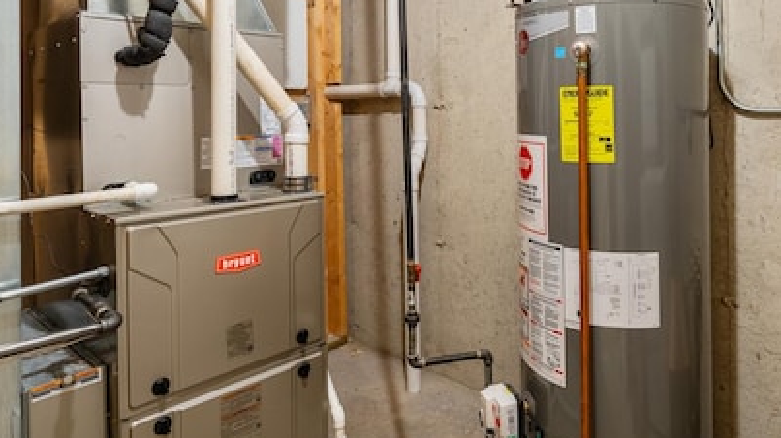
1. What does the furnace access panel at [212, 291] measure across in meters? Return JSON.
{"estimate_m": 0.54}
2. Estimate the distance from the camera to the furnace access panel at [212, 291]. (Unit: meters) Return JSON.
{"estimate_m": 1.51}
